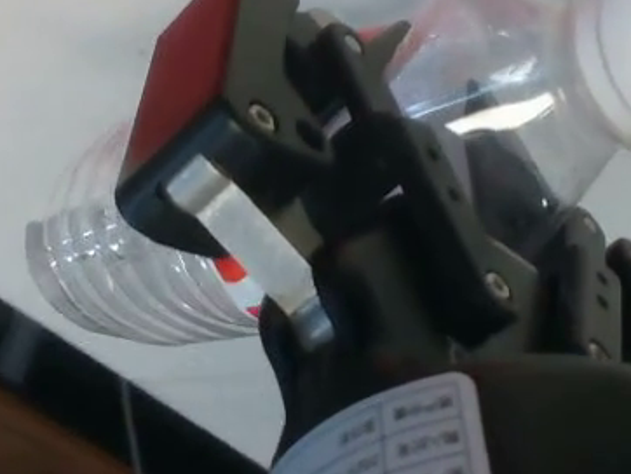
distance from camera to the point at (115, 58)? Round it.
22 in.
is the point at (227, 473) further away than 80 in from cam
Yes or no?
No.
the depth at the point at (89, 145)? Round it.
24 in.
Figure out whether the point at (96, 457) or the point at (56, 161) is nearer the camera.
The point at (56, 161).
